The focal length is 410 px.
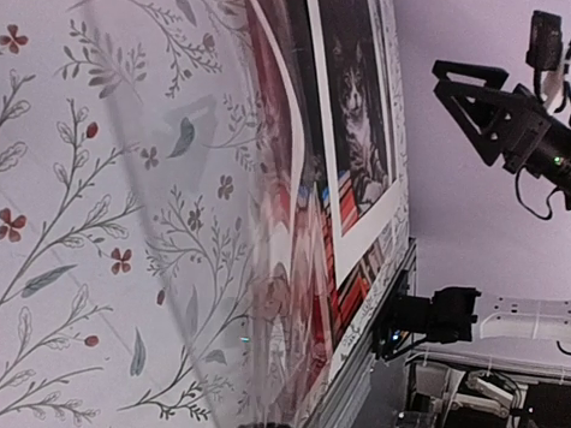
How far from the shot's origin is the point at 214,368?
0.847 feet

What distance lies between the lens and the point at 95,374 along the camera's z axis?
173 millimetres

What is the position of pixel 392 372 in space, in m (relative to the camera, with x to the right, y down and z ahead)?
(0.217, 0.313, 0.759)

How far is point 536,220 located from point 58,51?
2.661 ft

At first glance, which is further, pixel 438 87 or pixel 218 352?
pixel 438 87

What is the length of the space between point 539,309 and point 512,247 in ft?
0.771

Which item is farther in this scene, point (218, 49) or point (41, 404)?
point (218, 49)

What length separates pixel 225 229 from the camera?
264 mm

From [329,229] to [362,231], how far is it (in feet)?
0.336

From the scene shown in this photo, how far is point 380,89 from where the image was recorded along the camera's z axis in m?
0.555

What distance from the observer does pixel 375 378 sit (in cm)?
63.7

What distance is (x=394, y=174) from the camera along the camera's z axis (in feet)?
2.057

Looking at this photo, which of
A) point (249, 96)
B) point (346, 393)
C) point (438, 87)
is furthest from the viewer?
point (346, 393)

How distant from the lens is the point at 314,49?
35.4cm

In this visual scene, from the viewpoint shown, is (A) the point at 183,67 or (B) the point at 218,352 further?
(B) the point at 218,352

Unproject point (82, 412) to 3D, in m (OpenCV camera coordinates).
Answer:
(-0.098, 0.096, 0.165)

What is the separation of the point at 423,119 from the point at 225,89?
22.55 inches

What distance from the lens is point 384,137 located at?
0.568m

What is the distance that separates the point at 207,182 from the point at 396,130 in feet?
1.551

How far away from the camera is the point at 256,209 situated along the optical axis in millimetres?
296

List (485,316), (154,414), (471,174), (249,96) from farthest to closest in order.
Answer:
1. (471,174)
2. (485,316)
3. (249,96)
4. (154,414)

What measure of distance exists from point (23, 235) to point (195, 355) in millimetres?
137

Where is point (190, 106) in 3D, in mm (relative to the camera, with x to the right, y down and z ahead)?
(-54, -62, 227)
